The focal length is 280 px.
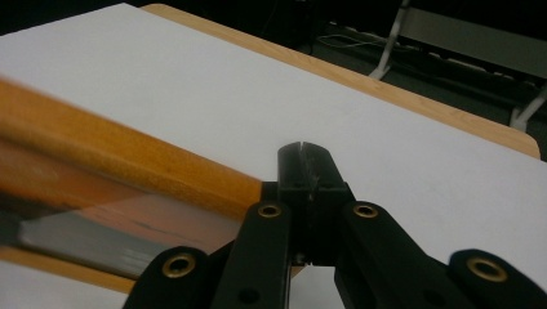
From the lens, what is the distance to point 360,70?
5.749ft

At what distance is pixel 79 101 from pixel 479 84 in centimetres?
210.9

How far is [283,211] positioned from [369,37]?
7.301 ft

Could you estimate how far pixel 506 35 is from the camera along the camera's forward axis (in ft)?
4.576

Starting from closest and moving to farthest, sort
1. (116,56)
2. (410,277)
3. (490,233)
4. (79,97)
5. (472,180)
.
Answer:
1. (410,277)
2. (490,233)
3. (472,180)
4. (79,97)
5. (116,56)

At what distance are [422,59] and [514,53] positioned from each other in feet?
1.818

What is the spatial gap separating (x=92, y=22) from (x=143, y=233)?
1.986ft

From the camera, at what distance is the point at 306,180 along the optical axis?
8.3 centimetres

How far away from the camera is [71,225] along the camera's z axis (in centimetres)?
9.4

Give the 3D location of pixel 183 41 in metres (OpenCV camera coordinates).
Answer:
(-0.162, -0.204, 0.507)

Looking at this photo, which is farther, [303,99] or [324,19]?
[324,19]

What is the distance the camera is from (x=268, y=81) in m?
0.429

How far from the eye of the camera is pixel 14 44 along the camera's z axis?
0.454m

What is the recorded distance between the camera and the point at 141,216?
0.094 metres

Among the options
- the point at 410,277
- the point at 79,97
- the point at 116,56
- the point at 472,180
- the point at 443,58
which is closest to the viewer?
the point at 410,277

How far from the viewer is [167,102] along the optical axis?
377 mm

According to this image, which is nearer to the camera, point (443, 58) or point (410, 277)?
point (410, 277)

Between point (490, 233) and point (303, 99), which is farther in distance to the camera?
point (303, 99)

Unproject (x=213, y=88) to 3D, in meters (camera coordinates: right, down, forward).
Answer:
(-0.086, -0.096, 0.407)

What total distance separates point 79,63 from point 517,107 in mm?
2075

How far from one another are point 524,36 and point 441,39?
0.350m

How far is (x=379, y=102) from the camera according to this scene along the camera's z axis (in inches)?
16.23

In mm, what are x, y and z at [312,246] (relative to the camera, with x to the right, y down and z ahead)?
(12, 27, 83)
